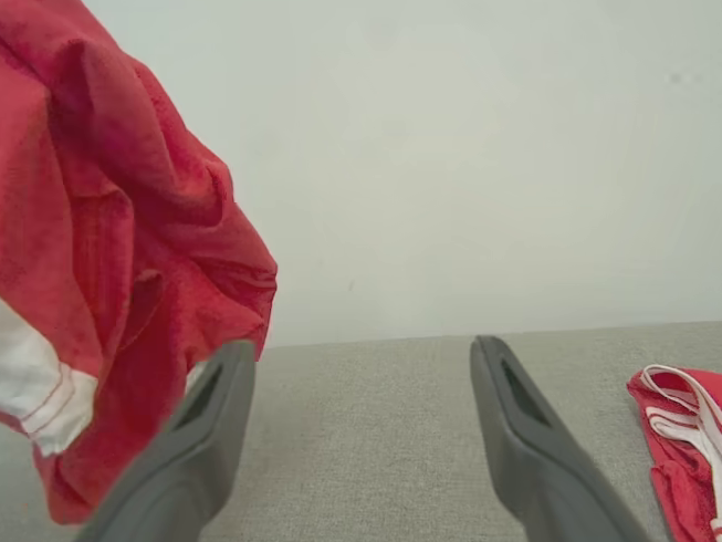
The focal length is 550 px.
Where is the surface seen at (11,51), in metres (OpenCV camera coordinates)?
(-0.113, -0.071, 0.186)

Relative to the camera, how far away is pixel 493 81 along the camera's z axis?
60.3cm

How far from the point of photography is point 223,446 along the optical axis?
8.8cm

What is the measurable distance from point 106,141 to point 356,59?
46.6 cm

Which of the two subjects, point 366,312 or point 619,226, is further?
point 366,312

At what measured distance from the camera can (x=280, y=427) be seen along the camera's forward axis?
378mm

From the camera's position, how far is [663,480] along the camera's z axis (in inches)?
10.61

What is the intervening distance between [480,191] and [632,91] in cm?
18.7

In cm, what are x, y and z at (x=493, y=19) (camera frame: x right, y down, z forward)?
(13.7, -25.9, 58.7)

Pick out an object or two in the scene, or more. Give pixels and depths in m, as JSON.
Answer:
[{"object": "garment", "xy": [39, 223], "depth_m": 0.187}]

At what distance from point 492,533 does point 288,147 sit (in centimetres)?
50.8

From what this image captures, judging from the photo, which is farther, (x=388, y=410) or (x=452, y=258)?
(x=452, y=258)

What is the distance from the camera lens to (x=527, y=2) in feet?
1.895

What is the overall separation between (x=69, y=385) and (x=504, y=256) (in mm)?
547

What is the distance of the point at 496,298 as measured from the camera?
669mm

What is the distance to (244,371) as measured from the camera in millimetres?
105

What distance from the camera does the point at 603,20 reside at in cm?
57.1

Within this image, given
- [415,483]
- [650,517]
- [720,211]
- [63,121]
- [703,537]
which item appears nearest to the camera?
[63,121]
